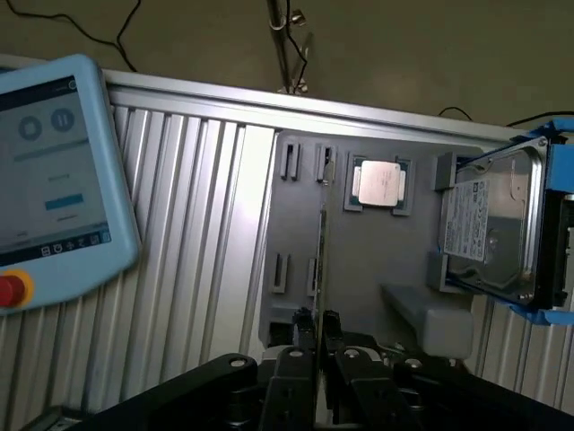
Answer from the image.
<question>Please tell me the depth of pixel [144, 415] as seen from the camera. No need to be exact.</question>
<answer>7 cm.</answer>
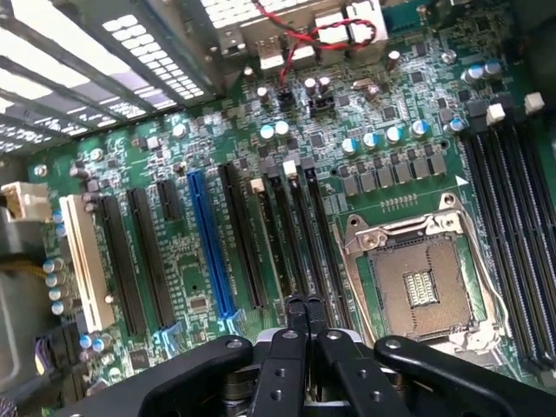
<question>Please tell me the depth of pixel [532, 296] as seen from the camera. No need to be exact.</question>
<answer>19 cm.</answer>
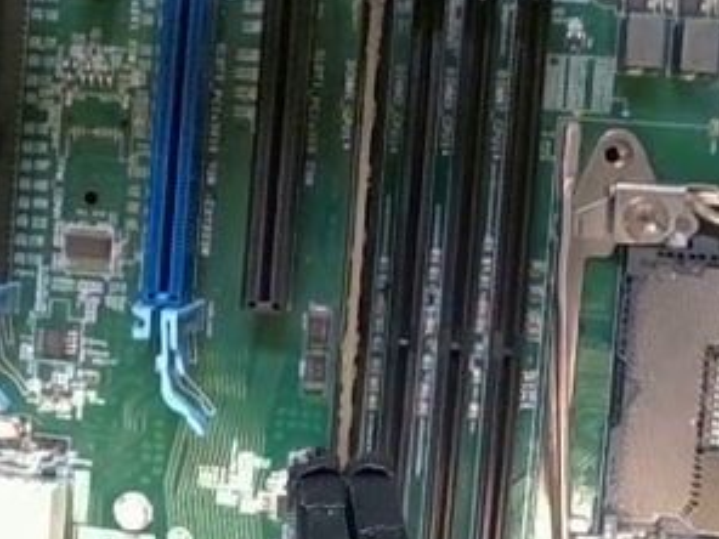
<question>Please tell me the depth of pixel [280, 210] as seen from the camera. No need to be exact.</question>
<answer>19 cm.</answer>
